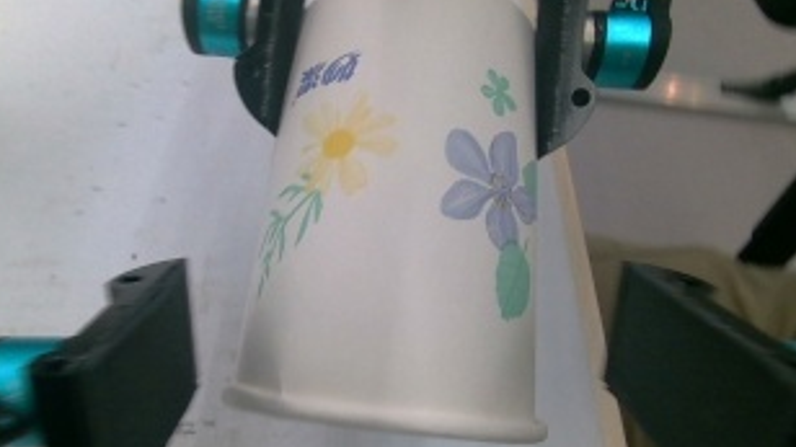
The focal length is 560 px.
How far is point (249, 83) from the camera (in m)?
0.12
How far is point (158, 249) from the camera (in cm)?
25.4
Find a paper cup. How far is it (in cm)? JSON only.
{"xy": [386, 344], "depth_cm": 9.2}
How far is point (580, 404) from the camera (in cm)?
22.5
